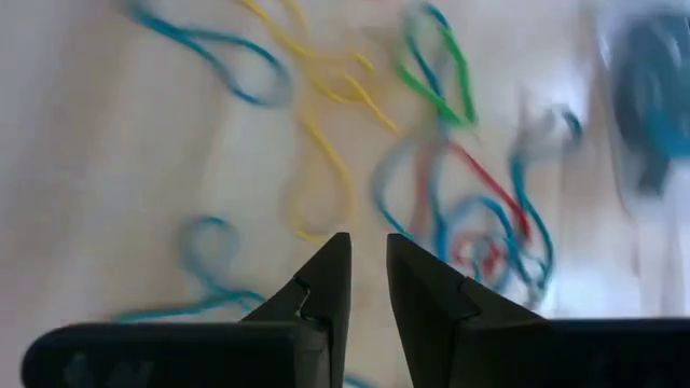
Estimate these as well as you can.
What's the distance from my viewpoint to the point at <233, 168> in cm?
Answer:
16.2
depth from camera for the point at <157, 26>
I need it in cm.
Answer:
15.7
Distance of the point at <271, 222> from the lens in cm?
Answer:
16.5
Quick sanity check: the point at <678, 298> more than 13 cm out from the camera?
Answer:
yes
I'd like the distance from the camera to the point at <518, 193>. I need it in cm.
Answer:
22.5
